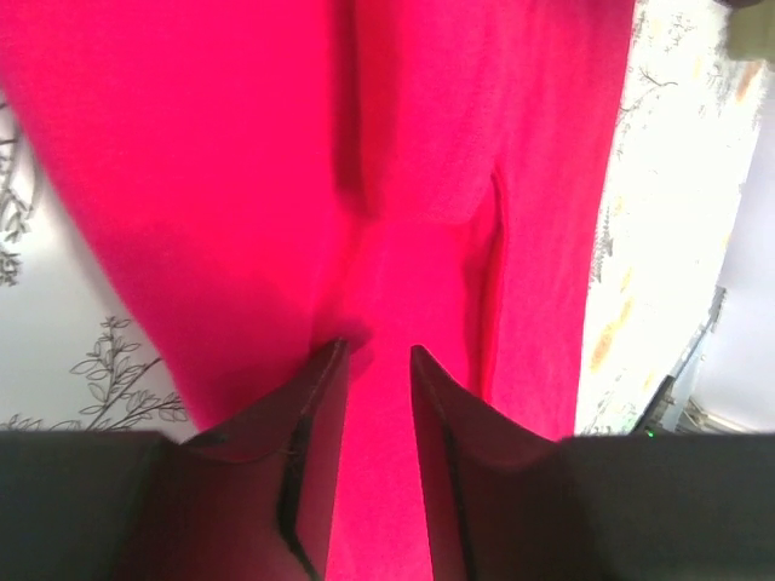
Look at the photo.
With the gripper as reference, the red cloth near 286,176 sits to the left.
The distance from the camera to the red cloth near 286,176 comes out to four inches.
